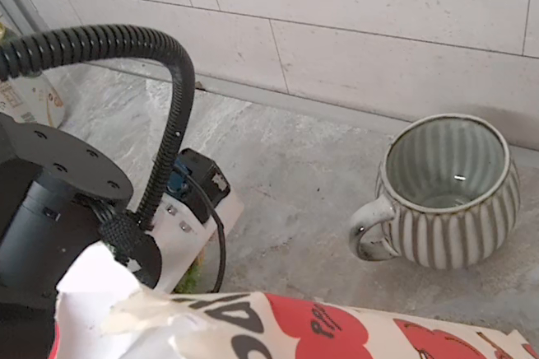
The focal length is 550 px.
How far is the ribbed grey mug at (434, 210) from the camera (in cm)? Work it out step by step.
Actual span ≈ 10.9 cm
Edge pixels: (428, 267), (446, 114)
Apparent span = √((446 − 428)² + (267 − 114)²) = 154 px
Depth = focal length × actual span ÷ apparent span = 550 × 10.9 ÷ 154 = 38.9 cm
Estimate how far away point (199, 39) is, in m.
0.624
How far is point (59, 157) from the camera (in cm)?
25.4
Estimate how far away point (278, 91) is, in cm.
59.9
